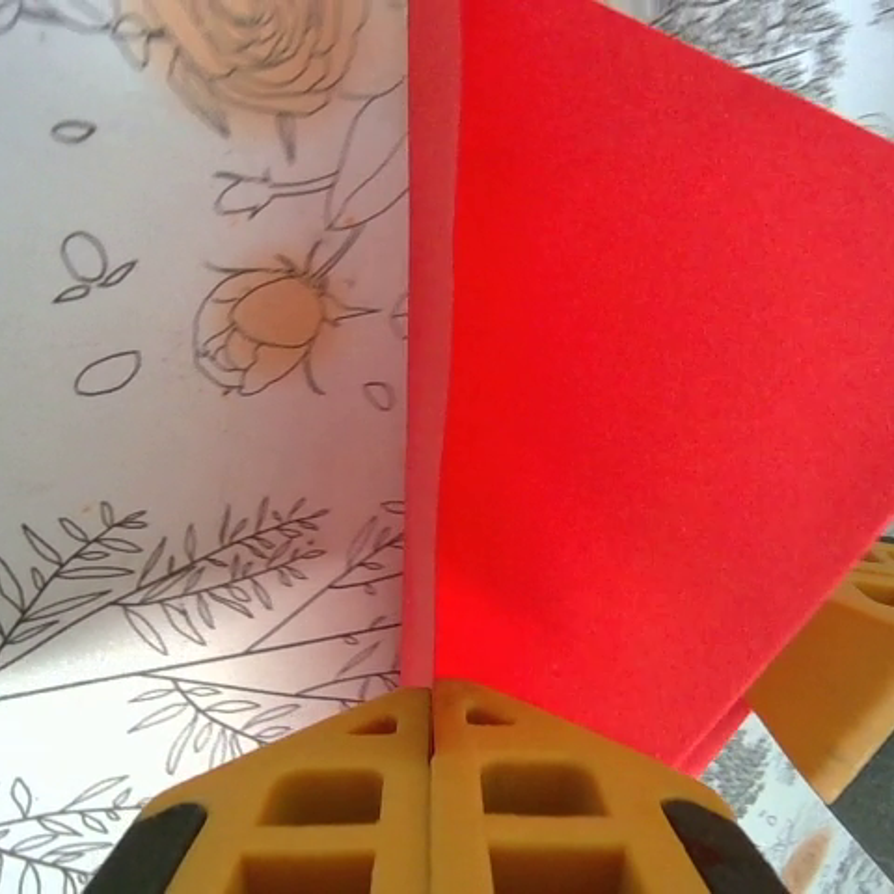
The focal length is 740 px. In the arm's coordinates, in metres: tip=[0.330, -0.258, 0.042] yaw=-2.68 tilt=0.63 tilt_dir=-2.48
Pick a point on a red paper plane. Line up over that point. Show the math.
Red paper plane: pixel (667, 356)
Where the gripper would land: (315, 615)
Gap right in the image ≈ 0.040 m
Gap up in the image ≈ 0.042 m
Image right, in the arm's axes = (cos(yaw), sin(yaw)) = (cos(-2.68), sin(-2.68)) = (-0.895, -0.445)
Image up, in the arm's axes = (-sin(yaw), cos(yaw)) = (0.445, -0.895)
Move = gap right × image right + gap up × image up = 0.040 × (-0.895, -0.445) + 0.042 × (0.445, -0.895) = (-0.017, -0.055) m
Target = tip + move = (0.330, -0.258) + (-0.017, -0.055) = (0.313, -0.313) m
Distance to move = √((-0.017)² + (-0.055)²) = 0.058 m
Already lined up (within 0.02 m)? 0.058 ≥ 0.02, so no
